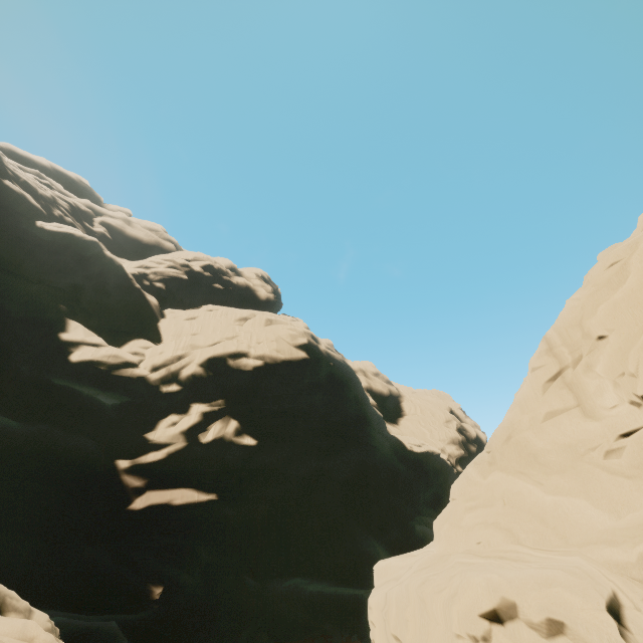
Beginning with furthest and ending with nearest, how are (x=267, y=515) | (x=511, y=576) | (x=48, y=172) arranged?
1. (x=48, y=172)
2. (x=267, y=515)
3. (x=511, y=576)

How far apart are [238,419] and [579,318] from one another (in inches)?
1243

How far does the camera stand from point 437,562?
13.9m

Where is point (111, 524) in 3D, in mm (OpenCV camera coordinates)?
(-16797, 16236, 25656)

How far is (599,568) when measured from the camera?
32.7ft

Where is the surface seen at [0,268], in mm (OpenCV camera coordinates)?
(-38440, -6316, 38500)

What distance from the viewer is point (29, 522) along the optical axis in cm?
2242

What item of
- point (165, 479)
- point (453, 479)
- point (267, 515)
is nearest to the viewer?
point (165, 479)

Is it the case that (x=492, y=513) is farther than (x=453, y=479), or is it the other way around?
(x=453, y=479)

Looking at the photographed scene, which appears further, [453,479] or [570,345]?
[453,479]

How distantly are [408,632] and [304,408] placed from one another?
106 ft

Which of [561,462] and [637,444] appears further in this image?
[561,462]

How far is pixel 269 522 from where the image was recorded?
109ft

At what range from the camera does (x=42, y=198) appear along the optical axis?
2157 inches

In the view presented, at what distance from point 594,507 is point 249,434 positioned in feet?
97.8

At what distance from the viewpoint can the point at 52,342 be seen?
33.2 m

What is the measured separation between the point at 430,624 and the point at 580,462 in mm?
8687

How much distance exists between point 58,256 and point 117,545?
126 ft

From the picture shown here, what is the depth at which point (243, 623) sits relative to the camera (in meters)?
28.3

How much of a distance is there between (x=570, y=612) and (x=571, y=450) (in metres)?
7.08

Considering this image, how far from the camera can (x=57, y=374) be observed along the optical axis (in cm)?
3228

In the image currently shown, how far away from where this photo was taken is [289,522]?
3431 cm

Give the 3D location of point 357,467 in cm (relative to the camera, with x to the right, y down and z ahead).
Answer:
(516, 2116, 4653)
